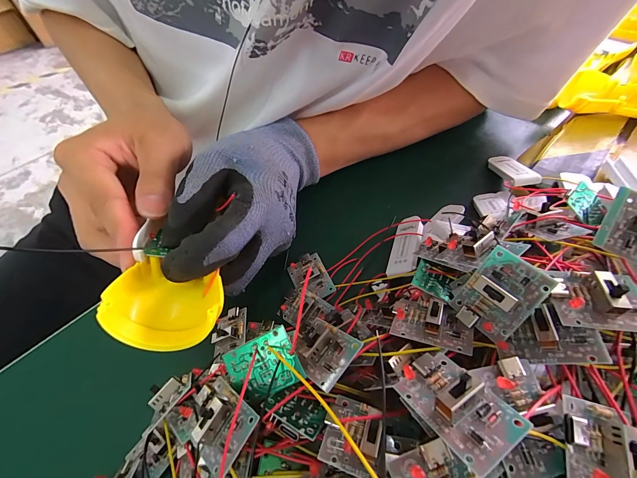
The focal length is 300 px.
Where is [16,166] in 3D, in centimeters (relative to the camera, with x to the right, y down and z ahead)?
(-143.9, -34.5, 141.0)

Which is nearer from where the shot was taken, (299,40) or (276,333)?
(276,333)

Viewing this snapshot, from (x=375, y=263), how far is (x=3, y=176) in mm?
1915

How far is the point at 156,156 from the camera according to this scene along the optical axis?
0.19 m

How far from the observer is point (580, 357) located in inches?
4.33

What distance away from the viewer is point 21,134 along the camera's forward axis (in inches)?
61.07

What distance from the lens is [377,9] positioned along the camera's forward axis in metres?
0.17

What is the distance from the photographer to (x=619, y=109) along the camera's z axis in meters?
0.28

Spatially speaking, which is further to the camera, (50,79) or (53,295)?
(50,79)

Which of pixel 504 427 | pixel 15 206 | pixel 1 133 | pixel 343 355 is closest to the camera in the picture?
pixel 504 427

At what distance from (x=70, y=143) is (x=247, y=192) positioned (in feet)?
0.37

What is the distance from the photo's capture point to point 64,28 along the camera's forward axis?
0.928ft

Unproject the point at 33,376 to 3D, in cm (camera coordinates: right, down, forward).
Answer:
(-18.6, 9.0, 19.3)

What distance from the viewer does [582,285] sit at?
12.2 centimetres

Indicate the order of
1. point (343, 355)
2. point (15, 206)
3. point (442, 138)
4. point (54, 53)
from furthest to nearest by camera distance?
point (54, 53), point (15, 206), point (442, 138), point (343, 355)

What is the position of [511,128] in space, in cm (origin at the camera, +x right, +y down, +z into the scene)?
(20.9, -11.9, 32.0)

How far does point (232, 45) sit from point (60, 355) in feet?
0.81

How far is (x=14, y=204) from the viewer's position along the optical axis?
4.186 ft

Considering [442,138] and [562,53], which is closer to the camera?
[562,53]

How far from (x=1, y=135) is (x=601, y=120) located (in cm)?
234.9

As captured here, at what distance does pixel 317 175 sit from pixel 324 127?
3.8 centimetres

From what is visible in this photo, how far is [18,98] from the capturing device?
1.74 metres

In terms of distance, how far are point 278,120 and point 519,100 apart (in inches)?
8.53
